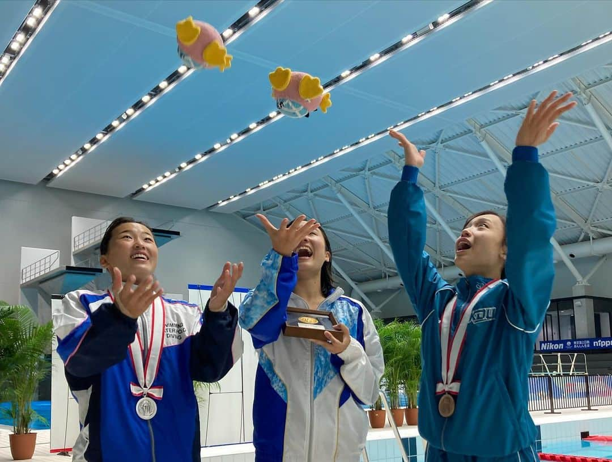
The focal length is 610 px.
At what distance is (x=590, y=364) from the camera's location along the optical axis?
2119 centimetres

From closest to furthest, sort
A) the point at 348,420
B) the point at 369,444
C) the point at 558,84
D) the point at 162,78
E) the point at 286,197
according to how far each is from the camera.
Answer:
the point at 348,420 < the point at 369,444 < the point at 162,78 < the point at 558,84 < the point at 286,197

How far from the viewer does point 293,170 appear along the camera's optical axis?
882 inches

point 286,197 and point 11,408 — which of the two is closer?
point 11,408

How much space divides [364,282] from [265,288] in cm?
3191

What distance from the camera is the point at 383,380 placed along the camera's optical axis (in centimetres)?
1139

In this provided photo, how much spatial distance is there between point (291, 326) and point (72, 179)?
21.5 m

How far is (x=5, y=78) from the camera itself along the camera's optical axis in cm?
1397

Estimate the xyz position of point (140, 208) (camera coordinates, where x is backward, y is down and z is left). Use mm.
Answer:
(-25312, -955, 6899)

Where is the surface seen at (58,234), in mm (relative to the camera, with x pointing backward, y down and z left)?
(-23484, 120, 9552)

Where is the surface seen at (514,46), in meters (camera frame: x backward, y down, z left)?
(-13.17, -3.98, -4.52)

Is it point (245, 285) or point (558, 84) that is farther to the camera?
point (245, 285)

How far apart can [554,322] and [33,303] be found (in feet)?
70.3

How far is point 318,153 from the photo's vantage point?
19.8 m

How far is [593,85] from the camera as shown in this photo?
1716cm

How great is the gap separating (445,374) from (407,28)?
11.2 metres

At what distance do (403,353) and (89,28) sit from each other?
28.6 feet

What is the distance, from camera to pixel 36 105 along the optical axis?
15.3m

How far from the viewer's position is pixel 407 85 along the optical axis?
49.1ft

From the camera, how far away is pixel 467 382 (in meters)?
2.26

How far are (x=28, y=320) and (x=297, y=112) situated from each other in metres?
8.69

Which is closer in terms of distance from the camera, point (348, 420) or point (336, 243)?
point (348, 420)

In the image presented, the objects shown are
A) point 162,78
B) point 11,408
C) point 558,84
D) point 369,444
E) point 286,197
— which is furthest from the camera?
point 286,197
